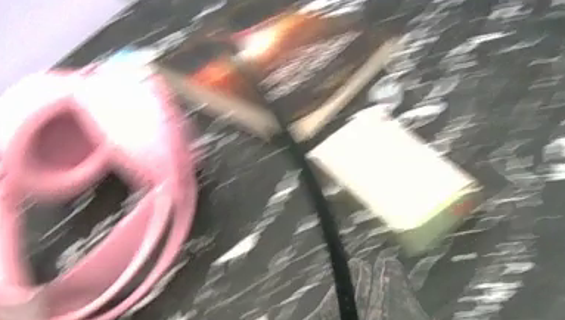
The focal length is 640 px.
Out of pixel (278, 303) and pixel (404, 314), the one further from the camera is pixel (278, 303).
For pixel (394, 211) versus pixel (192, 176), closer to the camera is pixel (394, 211).
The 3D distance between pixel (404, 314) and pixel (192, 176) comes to 396 mm.
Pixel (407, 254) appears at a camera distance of 411 mm.
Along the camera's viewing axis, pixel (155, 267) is 472 mm out.
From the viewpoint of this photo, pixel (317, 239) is 445 mm away.
